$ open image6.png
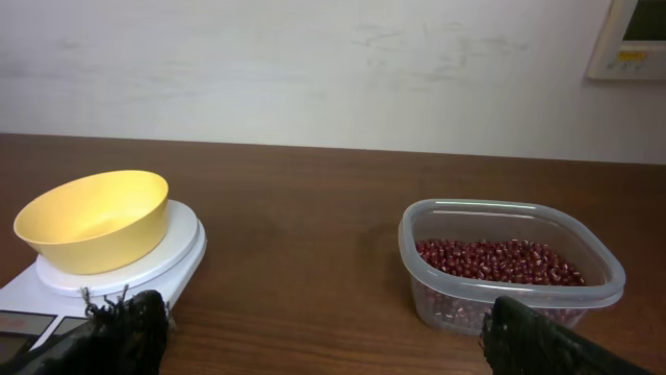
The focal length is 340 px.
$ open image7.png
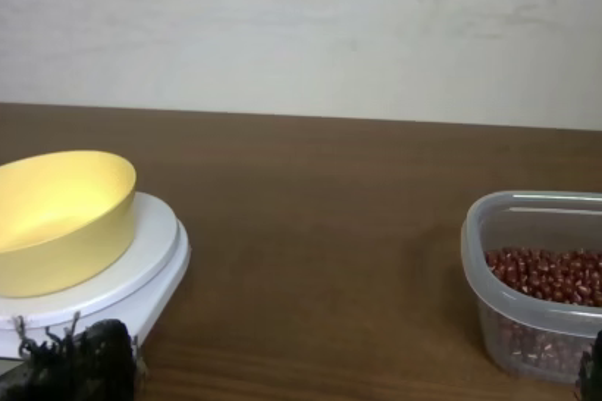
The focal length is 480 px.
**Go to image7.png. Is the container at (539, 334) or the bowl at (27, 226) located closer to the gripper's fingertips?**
the container

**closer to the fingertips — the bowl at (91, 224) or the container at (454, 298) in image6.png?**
the container

